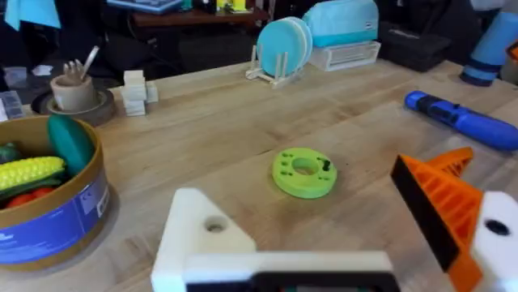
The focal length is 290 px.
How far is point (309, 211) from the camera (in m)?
0.378
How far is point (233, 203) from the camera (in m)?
0.378
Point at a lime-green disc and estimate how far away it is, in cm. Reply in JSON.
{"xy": [303, 172], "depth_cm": 42.9}
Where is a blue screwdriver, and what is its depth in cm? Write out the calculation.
Pixel: (464, 120)
Endpoints: (458, 131), (467, 108)
Size in pixels = sqrt((467 - 458)^2 + (131 - 108)^2) = 25 px
Real size: about 4.5 cm
Distance from the camera = focal length * real size / size in pixels = 290 * 4.5 / 25 = 52.2 cm
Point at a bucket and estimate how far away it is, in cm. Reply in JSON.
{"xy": [56, 219], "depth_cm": 25.5}
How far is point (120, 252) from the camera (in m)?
0.312
